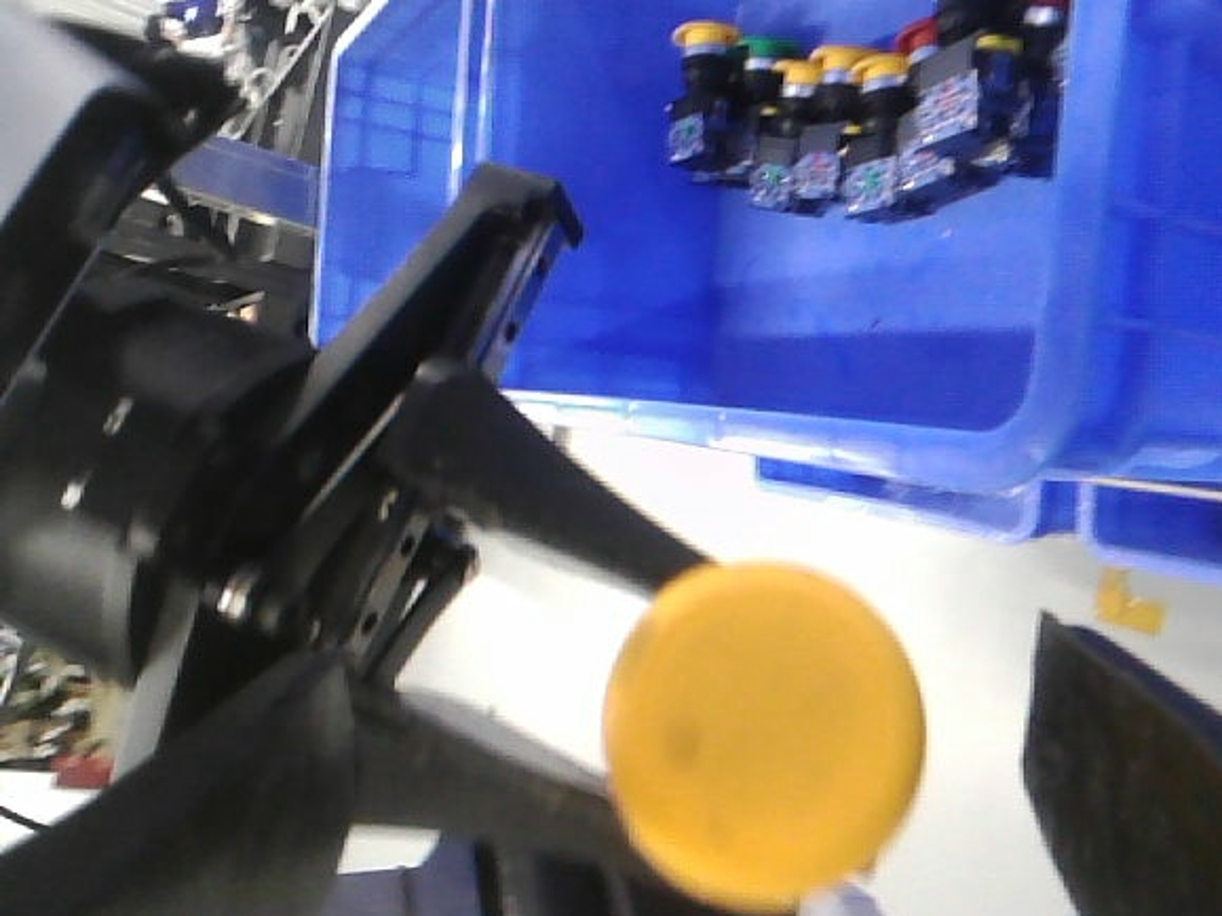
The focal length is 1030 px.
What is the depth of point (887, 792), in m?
0.11
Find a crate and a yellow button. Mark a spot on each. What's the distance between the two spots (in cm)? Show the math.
Crate: at (1081, 271), depth ≈ 21.9 cm
Yellow button: at (762, 699), depth ≈ 11.0 cm
Gap across the image ≈ 9.8 cm
Depth gap = 21.9 - 11.0 = 10.9 cm
Distance = sqrt(gap across the image^2 + depth gap^2) = sqrt(9.8^2 + 10.9^2) = 14.7 cm
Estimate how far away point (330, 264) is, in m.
0.88
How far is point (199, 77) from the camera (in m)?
0.16
